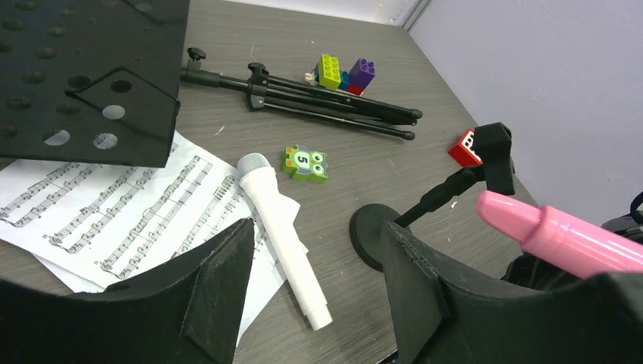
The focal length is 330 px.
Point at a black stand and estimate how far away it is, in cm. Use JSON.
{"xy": [492, 140], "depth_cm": 32.4}
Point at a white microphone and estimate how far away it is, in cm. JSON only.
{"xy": [258, 182], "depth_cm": 41.2}
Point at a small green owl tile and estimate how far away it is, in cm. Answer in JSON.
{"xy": [304, 164], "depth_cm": 49.0}
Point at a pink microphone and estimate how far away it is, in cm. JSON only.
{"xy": [568, 242], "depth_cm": 18.7}
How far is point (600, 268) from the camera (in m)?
0.185
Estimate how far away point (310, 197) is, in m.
0.486
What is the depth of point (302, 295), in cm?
37.7
